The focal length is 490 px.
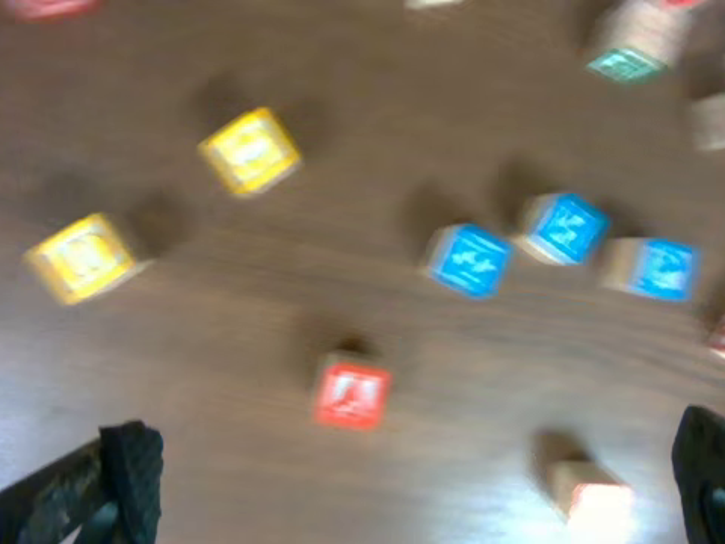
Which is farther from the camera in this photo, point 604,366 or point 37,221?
point 604,366

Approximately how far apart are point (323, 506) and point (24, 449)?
16.4 cm

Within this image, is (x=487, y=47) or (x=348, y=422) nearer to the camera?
(x=348, y=422)

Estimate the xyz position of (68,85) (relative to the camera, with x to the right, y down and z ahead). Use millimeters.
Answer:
(-150, -96, 263)

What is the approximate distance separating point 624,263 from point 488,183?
94 mm

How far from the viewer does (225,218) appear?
273 millimetres

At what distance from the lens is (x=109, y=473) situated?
0.269 feet

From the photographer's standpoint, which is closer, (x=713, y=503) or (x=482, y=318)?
(x=713, y=503)

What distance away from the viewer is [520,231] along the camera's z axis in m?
0.280

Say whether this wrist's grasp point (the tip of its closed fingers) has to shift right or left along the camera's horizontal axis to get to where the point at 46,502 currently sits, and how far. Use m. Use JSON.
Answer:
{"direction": "left", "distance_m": 0.050}

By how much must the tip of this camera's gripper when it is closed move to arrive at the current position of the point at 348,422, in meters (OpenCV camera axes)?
(-0.014, 0.044, 0.161)

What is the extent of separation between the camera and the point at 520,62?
280 millimetres

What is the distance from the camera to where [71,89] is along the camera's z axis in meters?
0.263

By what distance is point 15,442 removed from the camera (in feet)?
0.897

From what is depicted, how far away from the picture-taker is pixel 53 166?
0.265 m

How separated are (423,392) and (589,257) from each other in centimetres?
13.1

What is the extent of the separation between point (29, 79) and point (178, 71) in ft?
0.239

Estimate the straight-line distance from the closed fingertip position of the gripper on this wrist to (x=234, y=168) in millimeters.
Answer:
183

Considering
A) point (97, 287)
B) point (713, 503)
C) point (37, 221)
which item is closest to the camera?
point (713, 503)

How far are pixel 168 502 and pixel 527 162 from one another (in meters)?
0.283

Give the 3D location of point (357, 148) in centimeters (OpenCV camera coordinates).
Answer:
(-0.2, -6.9, 27.6)

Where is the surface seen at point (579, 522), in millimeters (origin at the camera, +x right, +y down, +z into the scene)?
(126, 146, 274)

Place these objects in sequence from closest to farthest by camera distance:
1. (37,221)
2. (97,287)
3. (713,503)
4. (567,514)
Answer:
(713,503)
(97,287)
(37,221)
(567,514)

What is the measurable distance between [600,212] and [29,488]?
299mm

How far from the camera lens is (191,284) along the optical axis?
27.4 centimetres

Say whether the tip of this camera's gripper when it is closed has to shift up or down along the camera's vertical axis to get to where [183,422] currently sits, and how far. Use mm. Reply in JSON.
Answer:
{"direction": "down", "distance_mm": 49}

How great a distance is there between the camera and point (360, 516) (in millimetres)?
292
